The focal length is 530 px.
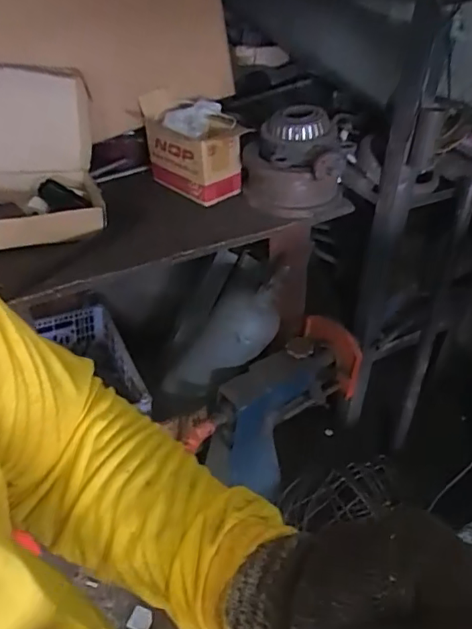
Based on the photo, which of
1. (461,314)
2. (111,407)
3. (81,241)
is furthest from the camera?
(461,314)

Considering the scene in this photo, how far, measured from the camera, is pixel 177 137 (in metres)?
1.125

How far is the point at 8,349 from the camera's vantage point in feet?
0.882

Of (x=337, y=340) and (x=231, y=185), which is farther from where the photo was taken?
(x=337, y=340)

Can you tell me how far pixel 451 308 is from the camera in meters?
1.425

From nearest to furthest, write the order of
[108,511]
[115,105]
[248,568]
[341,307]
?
[248,568] → [108,511] → [115,105] → [341,307]

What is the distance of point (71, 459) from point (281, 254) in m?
0.928

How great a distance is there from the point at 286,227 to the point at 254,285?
182 millimetres

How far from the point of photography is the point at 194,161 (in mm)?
1133

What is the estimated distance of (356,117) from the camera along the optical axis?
1320 millimetres

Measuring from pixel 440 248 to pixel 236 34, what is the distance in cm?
98.1

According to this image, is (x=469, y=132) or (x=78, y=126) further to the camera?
(x=469, y=132)

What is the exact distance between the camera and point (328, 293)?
1.617 m

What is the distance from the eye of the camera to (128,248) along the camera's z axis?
1032mm

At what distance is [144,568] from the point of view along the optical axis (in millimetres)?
290

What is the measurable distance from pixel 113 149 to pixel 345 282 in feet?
2.420

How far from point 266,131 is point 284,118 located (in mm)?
45

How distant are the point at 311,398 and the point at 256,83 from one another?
3.067 feet

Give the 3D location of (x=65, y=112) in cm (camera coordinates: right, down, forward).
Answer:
(-34.8, -41.3, 108.9)

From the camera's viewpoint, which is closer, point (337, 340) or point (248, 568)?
point (248, 568)

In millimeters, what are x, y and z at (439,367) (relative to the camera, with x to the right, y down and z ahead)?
(623, 161, 1601)

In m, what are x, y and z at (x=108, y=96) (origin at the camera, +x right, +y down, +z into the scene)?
(-0.280, -0.480, 1.168)

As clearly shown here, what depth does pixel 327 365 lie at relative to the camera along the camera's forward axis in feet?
4.305
